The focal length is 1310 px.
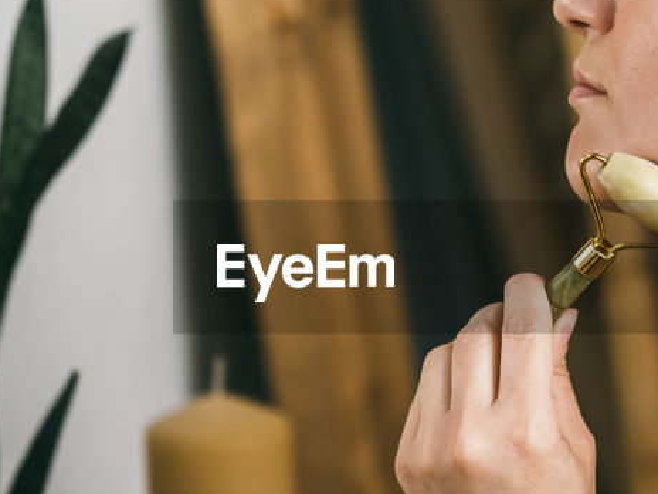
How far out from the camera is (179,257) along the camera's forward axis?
45.3 inches

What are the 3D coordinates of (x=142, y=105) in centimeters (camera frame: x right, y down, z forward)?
(-16, -12, 112)

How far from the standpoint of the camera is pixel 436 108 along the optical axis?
1166 mm

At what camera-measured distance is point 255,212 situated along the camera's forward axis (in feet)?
3.57

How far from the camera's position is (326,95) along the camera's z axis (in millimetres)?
1114

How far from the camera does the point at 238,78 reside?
1.09m

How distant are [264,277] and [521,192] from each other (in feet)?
0.80

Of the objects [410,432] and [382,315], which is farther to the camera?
[382,315]

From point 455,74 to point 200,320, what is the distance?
1.02 feet

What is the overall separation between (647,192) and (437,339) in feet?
1.97

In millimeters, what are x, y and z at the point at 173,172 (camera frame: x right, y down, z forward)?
(-131, -63, 1136)

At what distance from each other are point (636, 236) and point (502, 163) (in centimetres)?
14

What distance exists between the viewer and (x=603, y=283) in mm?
1213

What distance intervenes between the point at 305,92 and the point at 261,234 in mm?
124

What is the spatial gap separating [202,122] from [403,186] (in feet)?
0.61

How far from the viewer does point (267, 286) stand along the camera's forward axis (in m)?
1.14

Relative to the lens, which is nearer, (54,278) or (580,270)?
(580,270)

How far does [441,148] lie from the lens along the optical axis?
1171 millimetres

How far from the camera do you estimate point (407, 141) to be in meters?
1.17

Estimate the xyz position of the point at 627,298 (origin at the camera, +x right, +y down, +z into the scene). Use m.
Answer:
(0.28, 0.05, 1.22)

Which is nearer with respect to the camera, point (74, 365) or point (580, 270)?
point (580, 270)
